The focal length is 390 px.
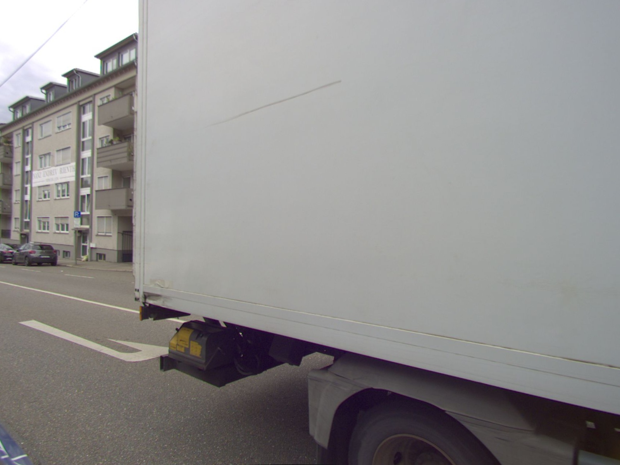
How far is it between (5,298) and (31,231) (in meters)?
31.4

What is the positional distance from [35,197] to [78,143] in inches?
390

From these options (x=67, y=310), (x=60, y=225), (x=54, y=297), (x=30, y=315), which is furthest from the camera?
(x=60, y=225)

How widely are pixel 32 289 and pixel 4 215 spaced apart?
35.8m

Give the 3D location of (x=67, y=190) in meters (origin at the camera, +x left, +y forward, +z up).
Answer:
(20.50, 30.34, 3.33)

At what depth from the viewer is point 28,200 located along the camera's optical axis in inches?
1400

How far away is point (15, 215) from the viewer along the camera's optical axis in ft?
122

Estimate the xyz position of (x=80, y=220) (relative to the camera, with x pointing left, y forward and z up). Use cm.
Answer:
(1585, 2478, 75)

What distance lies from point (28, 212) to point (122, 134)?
137ft

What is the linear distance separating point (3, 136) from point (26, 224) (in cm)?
1137

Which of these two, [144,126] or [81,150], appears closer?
[144,126]

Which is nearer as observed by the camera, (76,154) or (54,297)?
(54,297)

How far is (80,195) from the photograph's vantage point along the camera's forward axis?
1134 inches

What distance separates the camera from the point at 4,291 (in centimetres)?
1092

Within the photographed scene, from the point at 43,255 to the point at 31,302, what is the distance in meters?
18.7

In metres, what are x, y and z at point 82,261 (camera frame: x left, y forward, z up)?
(17.45, 27.55, -2.06)

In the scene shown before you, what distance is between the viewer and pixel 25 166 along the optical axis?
3620 cm

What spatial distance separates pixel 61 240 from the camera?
3044 cm

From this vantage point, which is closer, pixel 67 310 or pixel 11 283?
pixel 67 310

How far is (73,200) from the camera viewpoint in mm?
29026

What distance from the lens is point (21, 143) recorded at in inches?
1453

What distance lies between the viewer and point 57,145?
103 ft

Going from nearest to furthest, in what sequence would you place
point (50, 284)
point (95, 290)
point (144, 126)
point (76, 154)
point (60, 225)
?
point (144, 126) → point (95, 290) → point (50, 284) → point (76, 154) → point (60, 225)
